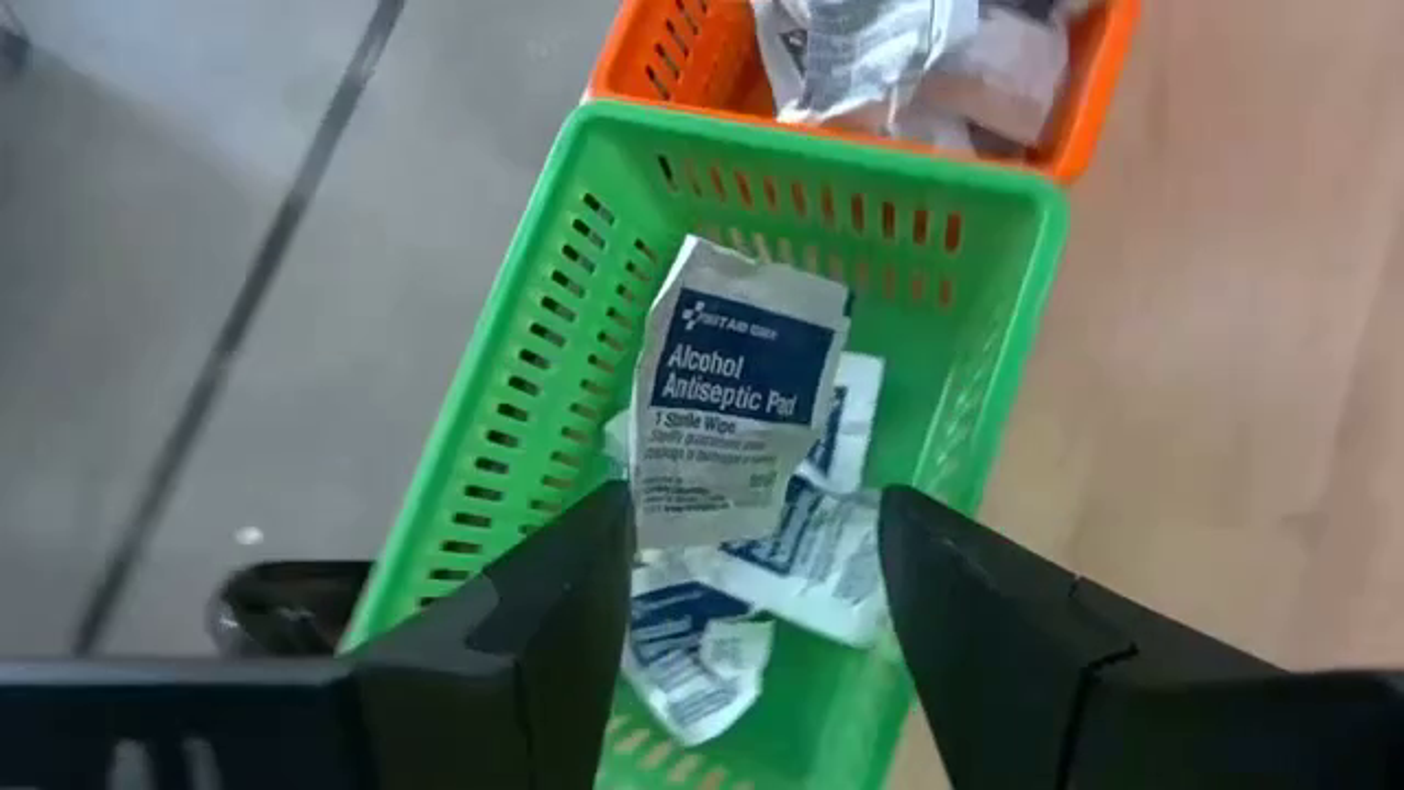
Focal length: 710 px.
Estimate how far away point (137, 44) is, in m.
1.83
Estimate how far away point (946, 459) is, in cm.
14.2
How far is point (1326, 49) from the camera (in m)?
0.17
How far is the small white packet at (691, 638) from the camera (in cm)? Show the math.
Actual size ≈ 3.2 cm
Endpoints: (647, 705), (722, 594)
Apparent size = √((722 − 647)² + (705 − 594)²) = 134 px
Distance = focal length × actual size / apparent size = 710 × 3.2 / 134 = 17.0 cm
